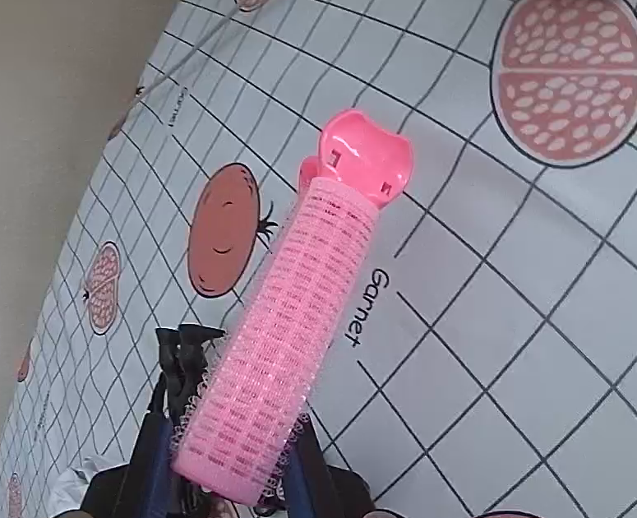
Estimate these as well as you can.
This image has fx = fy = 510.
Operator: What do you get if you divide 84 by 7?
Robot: Dividing 84 by 7 gives 12.
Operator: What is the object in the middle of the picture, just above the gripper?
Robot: It is a pink hair roller with a clip.
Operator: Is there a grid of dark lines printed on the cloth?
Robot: Yes, there is.
Operator: Give the depth of the tablecloth at (622,372) relative to the camera. Measure in centimeters.
Robot: 12.0 cm
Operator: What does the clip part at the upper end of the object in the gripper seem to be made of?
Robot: Shiny plastic
Operator: So how far is the tablecloth at (622,372) from the pink hair roller at (284,330), in centimeters?
Robot: 9.6 cm
